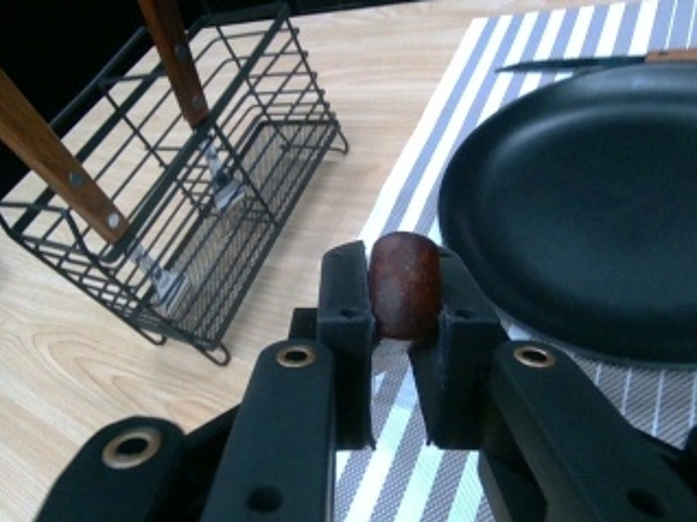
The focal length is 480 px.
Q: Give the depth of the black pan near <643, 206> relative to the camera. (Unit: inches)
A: 10.6
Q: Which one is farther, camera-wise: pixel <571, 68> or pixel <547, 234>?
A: pixel <571, 68>
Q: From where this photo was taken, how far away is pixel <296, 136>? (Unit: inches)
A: 15.7
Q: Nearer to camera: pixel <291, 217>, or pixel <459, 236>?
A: pixel <459, 236>
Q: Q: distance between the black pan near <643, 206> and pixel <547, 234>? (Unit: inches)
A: 2.1
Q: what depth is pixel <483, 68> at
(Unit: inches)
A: 15.9
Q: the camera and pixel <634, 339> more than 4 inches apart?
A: Yes.
